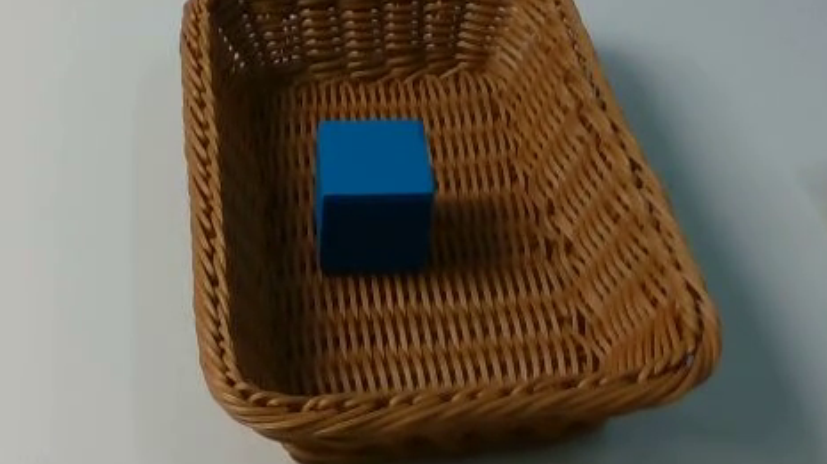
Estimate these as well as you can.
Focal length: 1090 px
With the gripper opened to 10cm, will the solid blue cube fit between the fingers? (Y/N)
Y
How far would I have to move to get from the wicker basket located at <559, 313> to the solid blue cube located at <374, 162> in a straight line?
about 10.9cm
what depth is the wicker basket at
about 49.8cm
